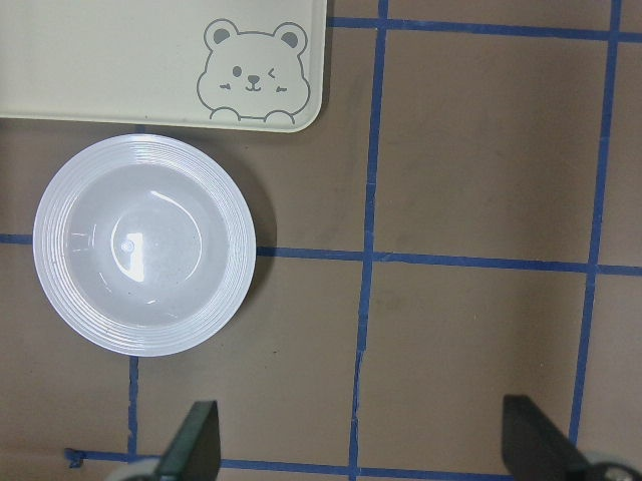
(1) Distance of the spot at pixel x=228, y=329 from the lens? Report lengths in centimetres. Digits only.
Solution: 49.9
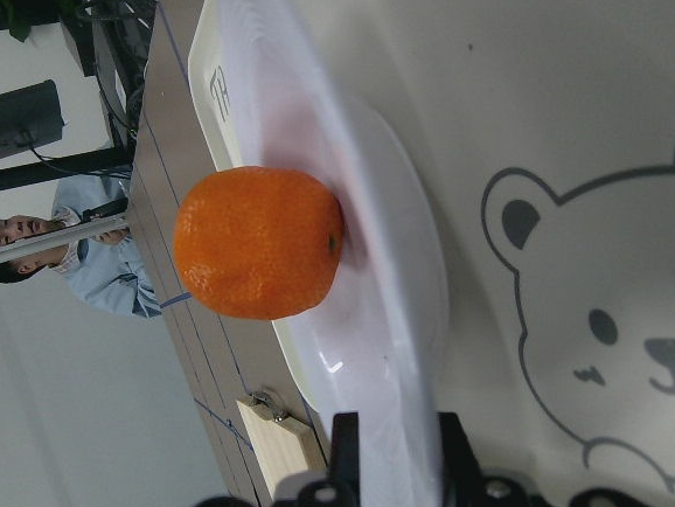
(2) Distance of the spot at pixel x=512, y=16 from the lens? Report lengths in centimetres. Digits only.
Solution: 14.1
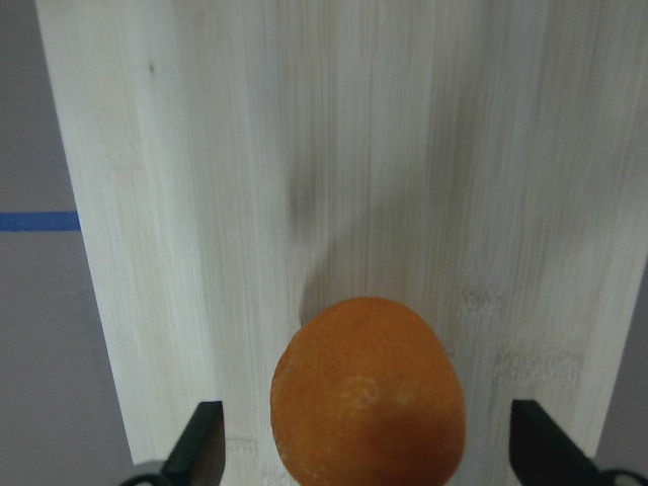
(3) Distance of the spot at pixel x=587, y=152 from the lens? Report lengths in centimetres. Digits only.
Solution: 15.3
